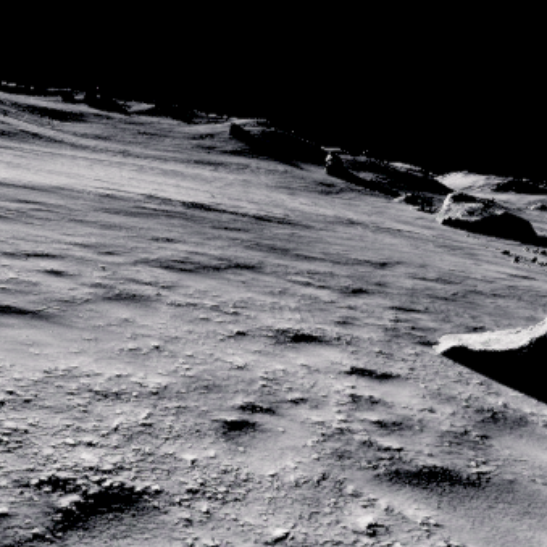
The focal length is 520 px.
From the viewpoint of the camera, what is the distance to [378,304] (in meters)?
9.40

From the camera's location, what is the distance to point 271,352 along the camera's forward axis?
5.43 meters

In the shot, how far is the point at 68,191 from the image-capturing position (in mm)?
15870

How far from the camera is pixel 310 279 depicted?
10.3 m

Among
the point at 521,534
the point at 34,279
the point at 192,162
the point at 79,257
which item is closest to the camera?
the point at 521,534

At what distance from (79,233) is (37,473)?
26.3ft

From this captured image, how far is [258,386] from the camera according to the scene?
4425 millimetres

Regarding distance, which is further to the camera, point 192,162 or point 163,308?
point 192,162

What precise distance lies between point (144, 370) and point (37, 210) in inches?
345

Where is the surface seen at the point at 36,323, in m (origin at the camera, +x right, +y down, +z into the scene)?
(-2.26, 0.48, 4.59)

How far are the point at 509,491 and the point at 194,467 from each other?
221 centimetres

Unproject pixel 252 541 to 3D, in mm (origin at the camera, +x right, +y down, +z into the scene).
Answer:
(-108, 1312, 2450)

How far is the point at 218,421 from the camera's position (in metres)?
3.58

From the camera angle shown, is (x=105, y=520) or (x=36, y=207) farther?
(x=36, y=207)

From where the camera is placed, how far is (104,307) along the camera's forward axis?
5.58 meters

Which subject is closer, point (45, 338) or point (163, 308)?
point (45, 338)

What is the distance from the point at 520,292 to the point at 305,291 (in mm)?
7703

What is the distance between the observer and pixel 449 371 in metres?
6.33

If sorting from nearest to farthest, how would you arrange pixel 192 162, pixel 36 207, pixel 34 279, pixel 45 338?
1. pixel 45 338
2. pixel 34 279
3. pixel 36 207
4. pixel 192 162

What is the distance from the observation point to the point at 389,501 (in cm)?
318

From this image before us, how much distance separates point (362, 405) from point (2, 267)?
4.72 m

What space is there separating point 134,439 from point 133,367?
3.84 feet

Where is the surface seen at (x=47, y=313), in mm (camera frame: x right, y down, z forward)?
(-2295, 410, 4922)
